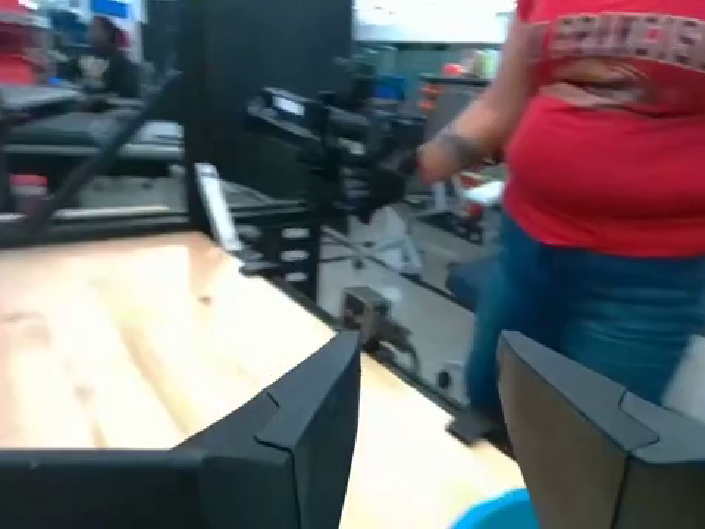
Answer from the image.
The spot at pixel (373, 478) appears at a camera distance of 30 centimetres.
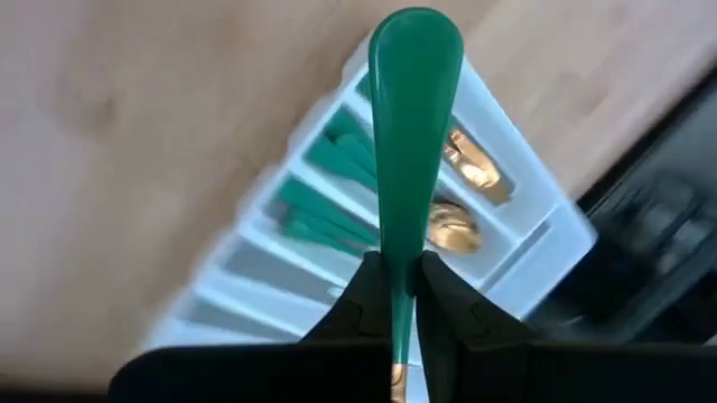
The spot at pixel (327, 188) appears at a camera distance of 26 centimetres.
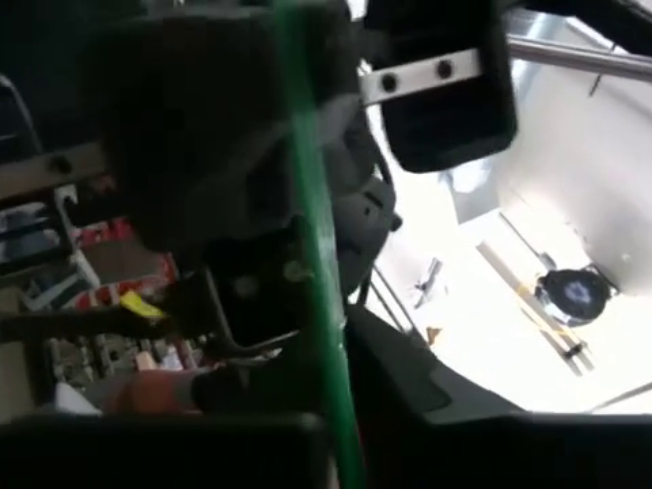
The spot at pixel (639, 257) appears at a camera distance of 180 centimetres.
